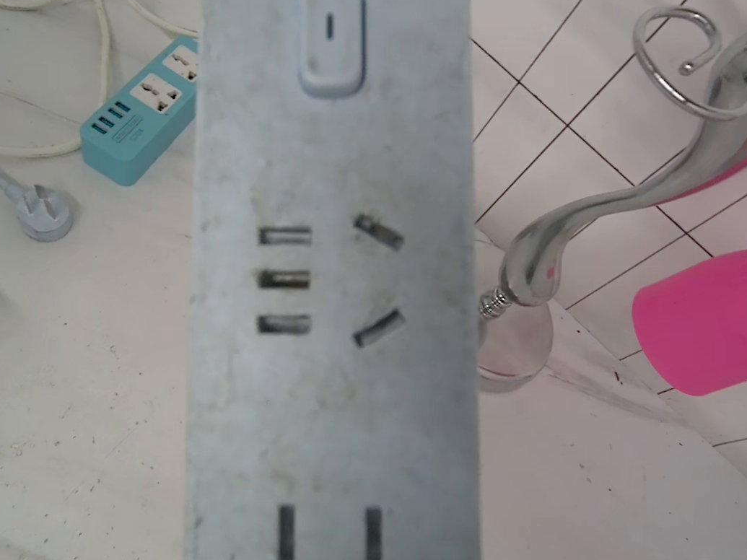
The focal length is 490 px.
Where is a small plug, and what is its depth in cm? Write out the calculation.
Location: (45, 211)
Edge pixels: (32, 188), (57, 239)
Apparent size = √((57 - 32)² + (239 - 188)²) = 57 px
True size ≈ 4.2 cm
Distance from the camera = focal length × true size / apparent size = 490 × 4.2 / 57 = 36.1 cm
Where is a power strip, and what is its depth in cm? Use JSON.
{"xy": [137, 124], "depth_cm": 41.6}
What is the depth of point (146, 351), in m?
0.369
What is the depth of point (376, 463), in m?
0.074
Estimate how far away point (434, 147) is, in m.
0.080
